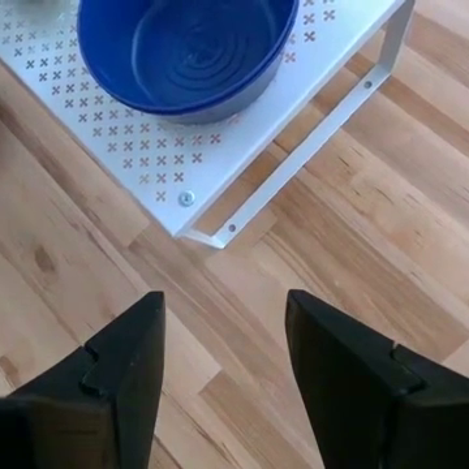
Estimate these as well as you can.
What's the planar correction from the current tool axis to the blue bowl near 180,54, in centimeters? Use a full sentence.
To center the blue bowl near 180,54 on the tool axis, the gripper moves 1.7 cm left and 7.0 cm up.
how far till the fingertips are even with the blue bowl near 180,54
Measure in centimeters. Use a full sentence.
Ignoring sideways offset, the blue bowl near 180,54 is ahead of the fingertips along the tool axis by 18.5 cm.
